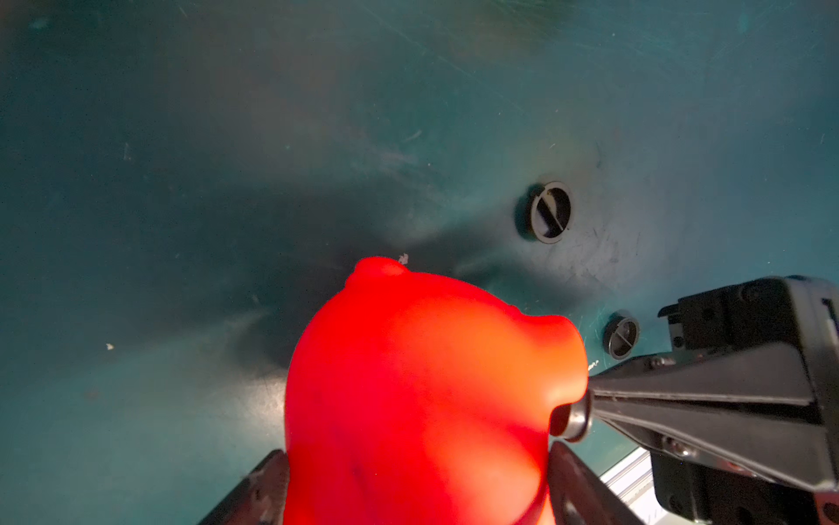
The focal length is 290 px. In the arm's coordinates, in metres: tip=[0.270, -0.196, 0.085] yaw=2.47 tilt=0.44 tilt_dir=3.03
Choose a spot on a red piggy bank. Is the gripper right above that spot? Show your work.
Red piggy bank: at (429, 379)
Spot straight below the gripper: (415, 437)
Offset right in the image ≈ 0.003 m
Offset up in the image ≈ 0.022 m
Image right, in the arm's axes = (cos(yaw), sin(yaw)) = (cos(2.47), sin(2.47)) = (-0.783, 0.622)
Image up, in the arm's axes = (-sin(yaw), cos(yaw)) = (-0.622, -0.783)
Move = offset right × image right + offset up × image up = 0.003 × (-0.783, 0.622) + 0.022 × (-0.622, -0.783) = (-0.016, -0.015) m
New position = tip + move = (0.270, -0.196) + (-0.016, -0.015) = (0.254, -0.211) m
Distance to move = √((-0.016)² + (-0.015)²) = 0.022 m
Lined up (within 0.02 m)? 0.022 ≥ 0.02, so no
